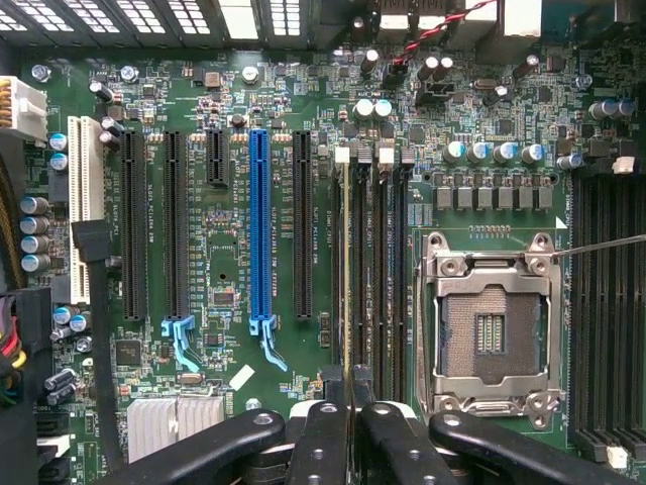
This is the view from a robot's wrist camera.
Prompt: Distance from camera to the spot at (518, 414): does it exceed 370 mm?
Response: No.

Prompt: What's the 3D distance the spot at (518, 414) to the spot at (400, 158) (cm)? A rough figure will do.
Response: Just about 14 cm.

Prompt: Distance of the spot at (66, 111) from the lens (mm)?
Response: Somewhere near 192 mm.

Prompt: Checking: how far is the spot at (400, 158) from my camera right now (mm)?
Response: Approximately 189 mm.

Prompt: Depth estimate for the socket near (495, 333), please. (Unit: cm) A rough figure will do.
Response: Maybe 20 cm.

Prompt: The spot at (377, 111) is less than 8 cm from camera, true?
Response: No.

